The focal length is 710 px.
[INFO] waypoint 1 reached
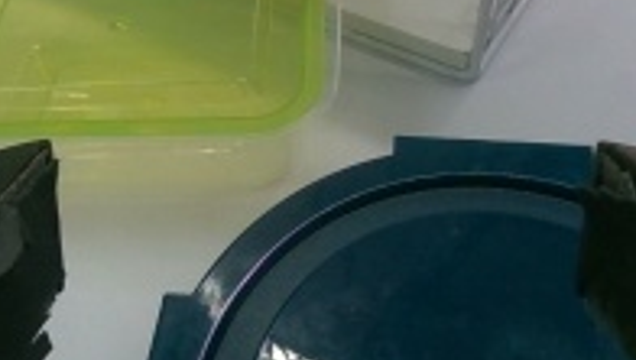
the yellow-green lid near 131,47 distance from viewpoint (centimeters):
25.3
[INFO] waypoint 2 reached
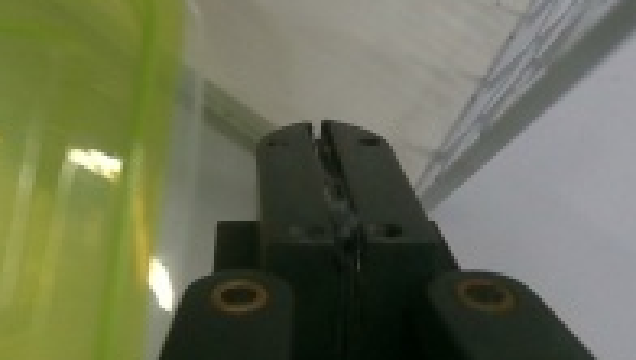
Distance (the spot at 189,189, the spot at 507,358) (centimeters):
12.7
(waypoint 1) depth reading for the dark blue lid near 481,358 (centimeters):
15.9
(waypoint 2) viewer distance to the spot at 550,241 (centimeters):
19.2
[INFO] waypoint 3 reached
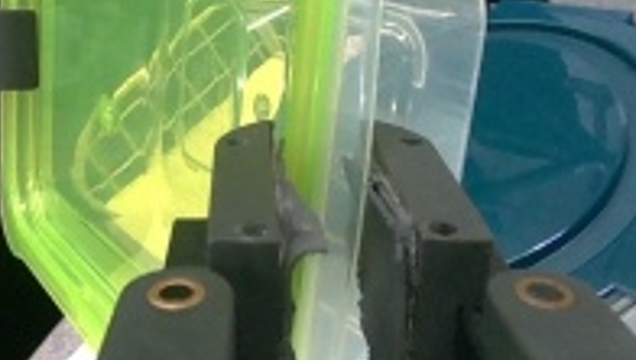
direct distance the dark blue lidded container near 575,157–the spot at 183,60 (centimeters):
11.6
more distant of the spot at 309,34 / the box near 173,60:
box near 173,60
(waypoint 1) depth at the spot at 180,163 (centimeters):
27.4
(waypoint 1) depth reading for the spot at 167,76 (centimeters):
24.3
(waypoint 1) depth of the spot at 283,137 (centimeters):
27.9
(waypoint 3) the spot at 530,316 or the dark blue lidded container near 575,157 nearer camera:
spot at 530,316
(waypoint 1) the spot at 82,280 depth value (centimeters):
24.7
